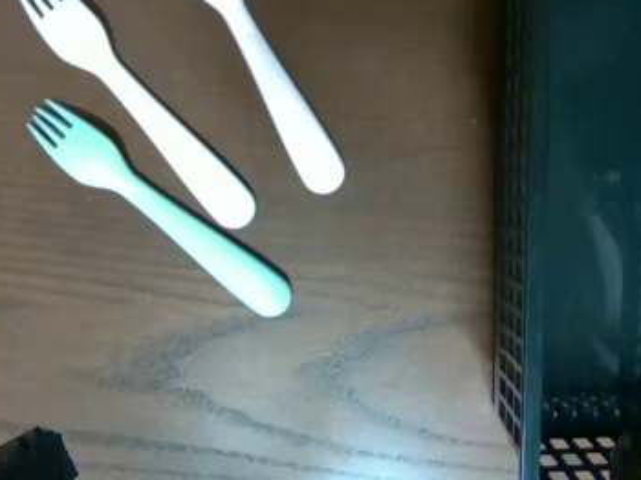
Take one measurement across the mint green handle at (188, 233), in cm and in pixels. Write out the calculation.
True span ≈ 10.2 cm
Edges: (124, 185), (286, 307)
Apparent span = √((286 - 124)² + (307 - 185)²) = 203 px
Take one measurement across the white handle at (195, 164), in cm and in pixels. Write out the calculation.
True span ≈ 10.2 cm
Edges: (108, 70), (247, 221)
Apparent span = √((247 - 108)² + (221 - 70)²) = 205 px
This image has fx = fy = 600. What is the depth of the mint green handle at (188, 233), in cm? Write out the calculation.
Distance = focal length · true span / apparent span = 600 · 10.2 / 203 = 30.1 cm
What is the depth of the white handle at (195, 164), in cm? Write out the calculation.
Distance = focal length · true span / apparent span = 600 · 10.2 / 205 = 29.9 cm
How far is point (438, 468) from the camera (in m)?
0.320
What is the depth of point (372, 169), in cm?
30.5
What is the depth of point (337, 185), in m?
0.303
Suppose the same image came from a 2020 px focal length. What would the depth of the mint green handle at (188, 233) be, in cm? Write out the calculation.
Distance = focal length · true span / apparent span = 2020 · 10.2 / 203 = 101.5 cm
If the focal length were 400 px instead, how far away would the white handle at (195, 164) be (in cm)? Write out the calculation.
Distance = focal length · true span / apparent span = 400 · 10.2 / 205 = 19.9 cm
